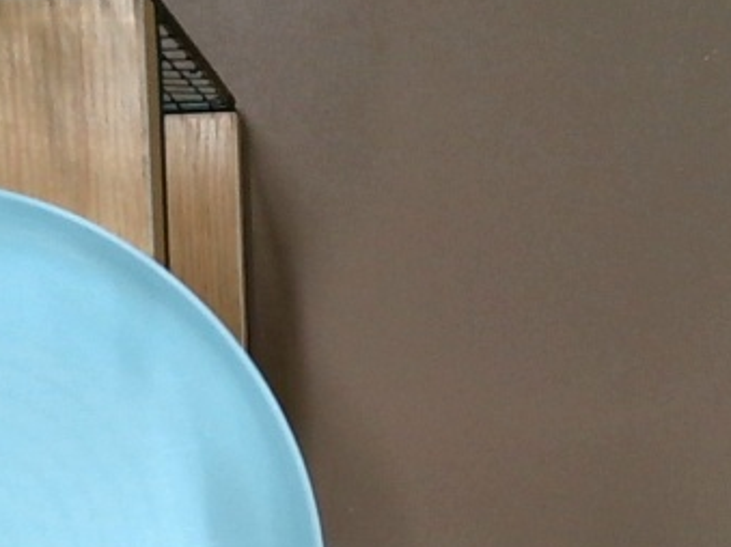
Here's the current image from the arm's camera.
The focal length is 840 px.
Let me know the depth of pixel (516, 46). 35.9 cm
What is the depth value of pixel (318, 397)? 35.6 cm
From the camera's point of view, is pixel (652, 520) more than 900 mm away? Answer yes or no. no
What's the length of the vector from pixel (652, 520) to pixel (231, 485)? 23.1 cm
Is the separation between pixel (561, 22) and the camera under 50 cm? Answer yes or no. yes
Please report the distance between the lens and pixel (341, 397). 35.6 cm
